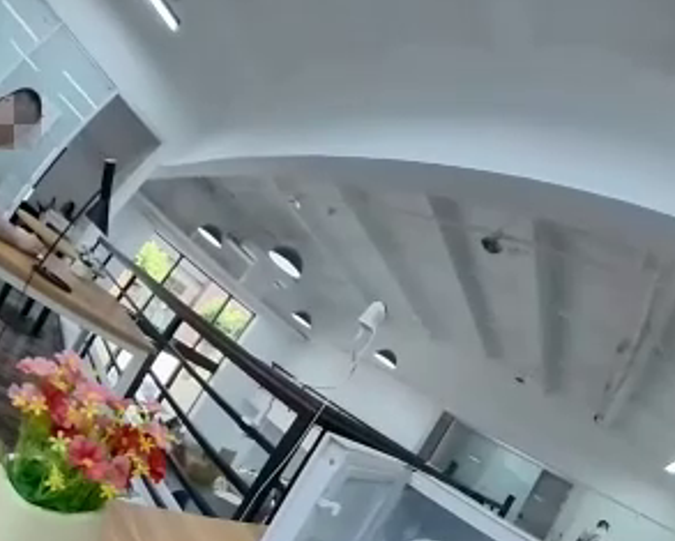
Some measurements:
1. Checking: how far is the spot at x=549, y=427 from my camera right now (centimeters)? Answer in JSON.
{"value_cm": 471.6}
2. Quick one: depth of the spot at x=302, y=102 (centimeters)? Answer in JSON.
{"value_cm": 347.3}
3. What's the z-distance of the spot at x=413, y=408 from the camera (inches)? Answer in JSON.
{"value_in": 237.0}
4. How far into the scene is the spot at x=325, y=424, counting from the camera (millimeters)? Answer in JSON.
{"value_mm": 1188}
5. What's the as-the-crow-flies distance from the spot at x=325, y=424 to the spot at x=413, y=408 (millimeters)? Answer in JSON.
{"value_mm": 5400}
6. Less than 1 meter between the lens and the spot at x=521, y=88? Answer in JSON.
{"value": false}
